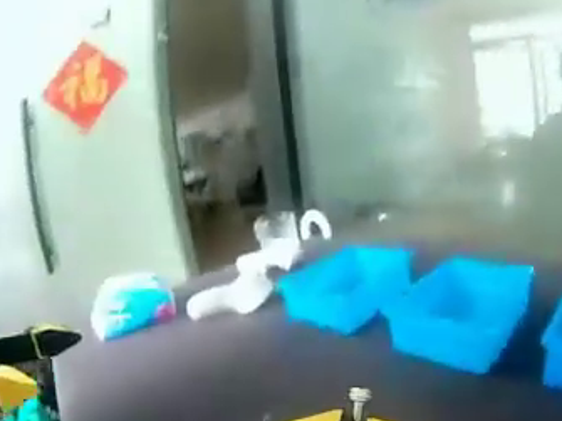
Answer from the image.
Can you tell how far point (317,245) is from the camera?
79.8 centimetres from the camera.
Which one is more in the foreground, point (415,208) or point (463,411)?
Point (463,411) is nearer the lens.
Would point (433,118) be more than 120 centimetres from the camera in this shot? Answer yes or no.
No
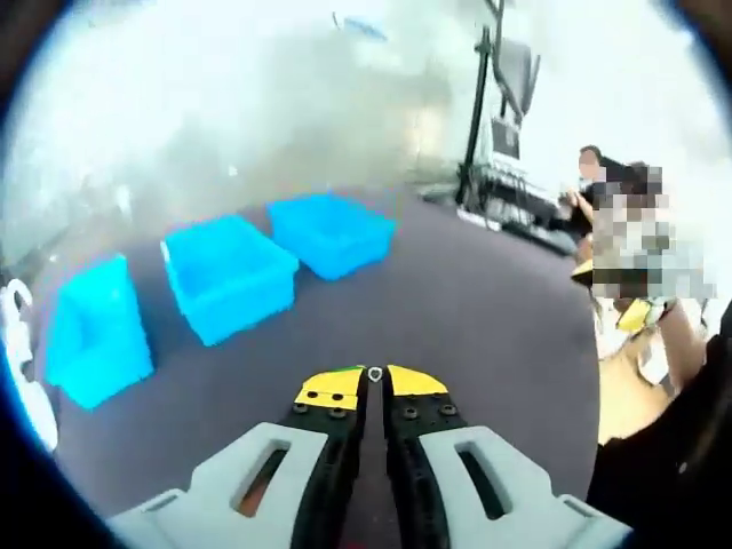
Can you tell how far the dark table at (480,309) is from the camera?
27.4 centimetres from the camera.
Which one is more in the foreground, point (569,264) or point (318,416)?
Point (318,416) is nearer the lens.
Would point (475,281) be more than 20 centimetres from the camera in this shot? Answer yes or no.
Yes
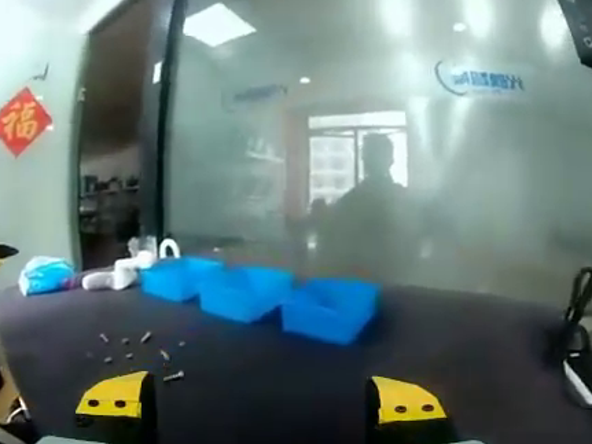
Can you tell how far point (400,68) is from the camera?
64.0 centimetres from the camera.
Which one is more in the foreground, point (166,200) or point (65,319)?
Point (65,319) is nearer the lens.
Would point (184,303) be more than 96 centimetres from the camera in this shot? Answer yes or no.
No
